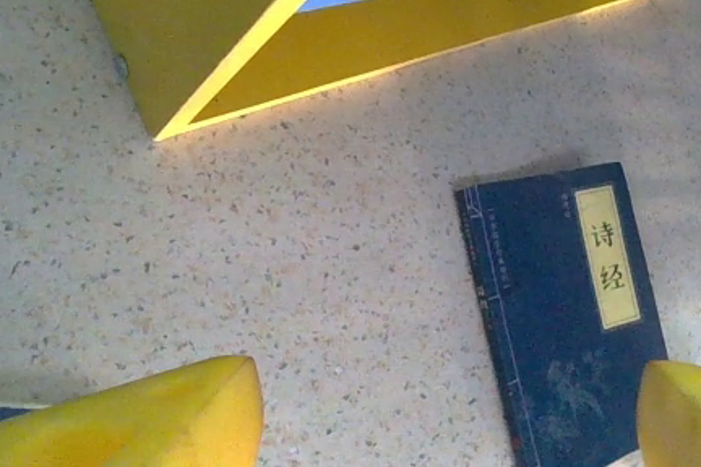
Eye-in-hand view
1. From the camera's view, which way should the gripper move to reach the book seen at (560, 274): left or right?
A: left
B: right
B
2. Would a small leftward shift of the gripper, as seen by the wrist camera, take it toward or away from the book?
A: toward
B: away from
B
